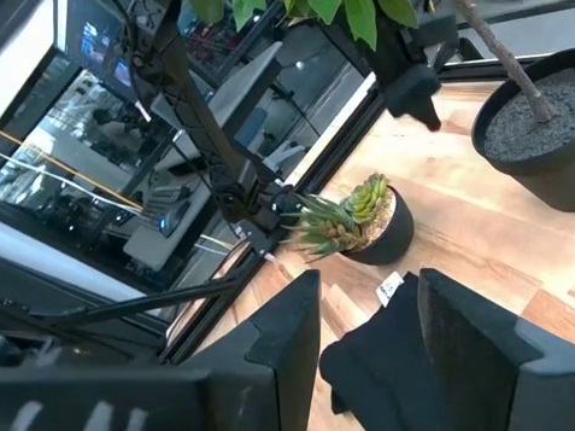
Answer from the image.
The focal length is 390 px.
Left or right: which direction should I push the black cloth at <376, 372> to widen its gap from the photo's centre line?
right
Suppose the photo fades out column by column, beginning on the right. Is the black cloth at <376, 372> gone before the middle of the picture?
yes
